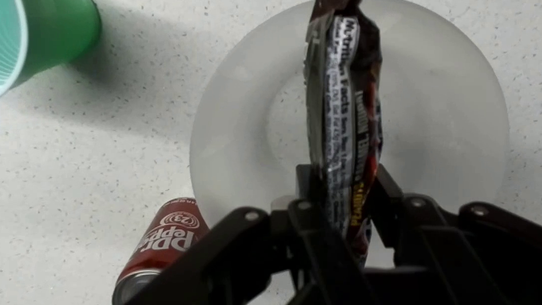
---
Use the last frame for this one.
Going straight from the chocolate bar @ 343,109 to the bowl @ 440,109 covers 16.2 cm.
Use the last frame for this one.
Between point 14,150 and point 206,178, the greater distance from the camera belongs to point 14,150.
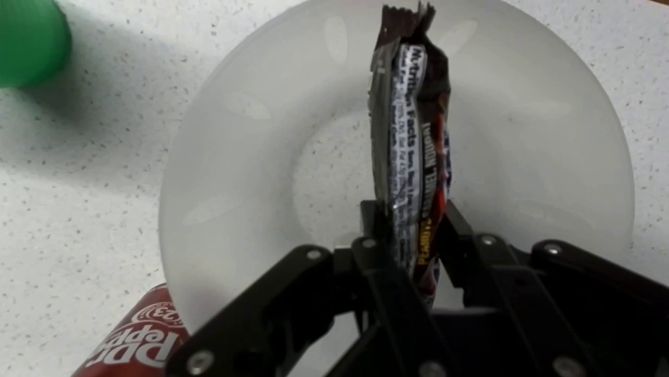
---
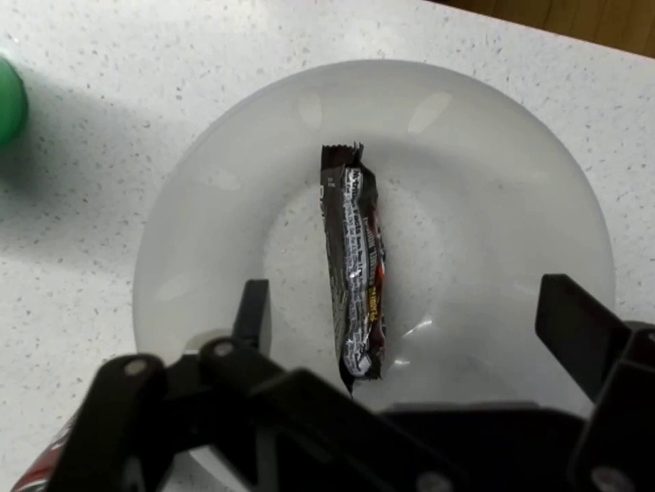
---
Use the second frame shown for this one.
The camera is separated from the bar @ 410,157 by 13.1 cm.
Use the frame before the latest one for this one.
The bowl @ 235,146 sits 17.7 cm from the camera.
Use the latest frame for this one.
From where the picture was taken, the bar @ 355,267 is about 24.4 cm away.
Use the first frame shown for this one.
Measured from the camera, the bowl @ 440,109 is 25.8 cm away.
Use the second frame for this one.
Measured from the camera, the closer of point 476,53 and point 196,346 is point 196,346.
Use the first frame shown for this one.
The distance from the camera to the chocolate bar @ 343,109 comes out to 12.8 cm.
